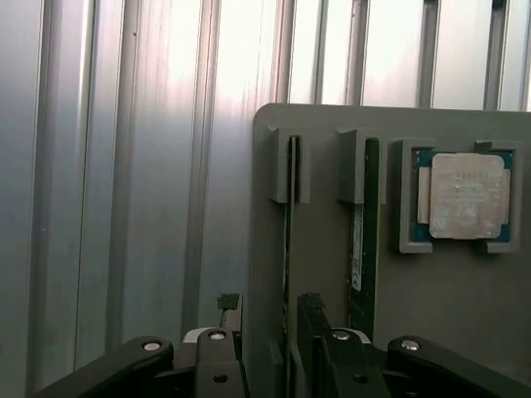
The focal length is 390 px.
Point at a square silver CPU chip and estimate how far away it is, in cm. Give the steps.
Pixel: (469, 183)
Edges: (467, 239), (470, 154)
Size in the image = sqrt((470 - 467)^2 + (239 - 154)^2) = 85 px
True size: about 4.3 cm
Depth = focal length * true size / size in the image = 390 * 4.3 / 85 = 19.7 cm
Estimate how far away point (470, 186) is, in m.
0.192
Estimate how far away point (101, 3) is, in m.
0.199
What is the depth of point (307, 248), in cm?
20.1
